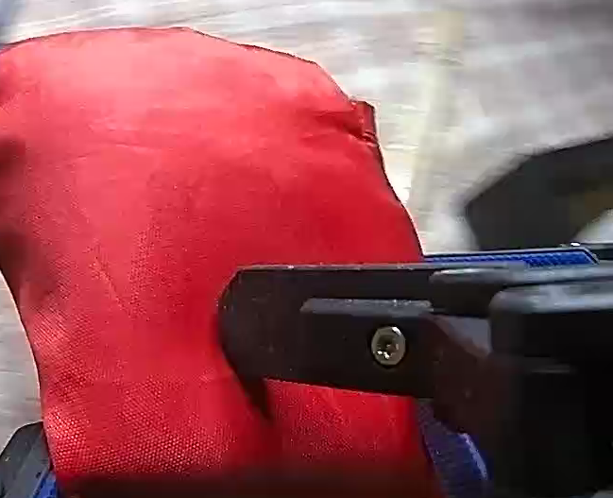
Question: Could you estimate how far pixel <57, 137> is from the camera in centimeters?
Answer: About 10.1 centimeters.

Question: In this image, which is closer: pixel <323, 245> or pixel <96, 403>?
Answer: Pretty sure it's pixel <96, 403>.

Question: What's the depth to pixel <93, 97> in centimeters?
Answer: The depth is 10.5 centimeters.

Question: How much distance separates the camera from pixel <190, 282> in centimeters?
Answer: 9.8 centimeters.

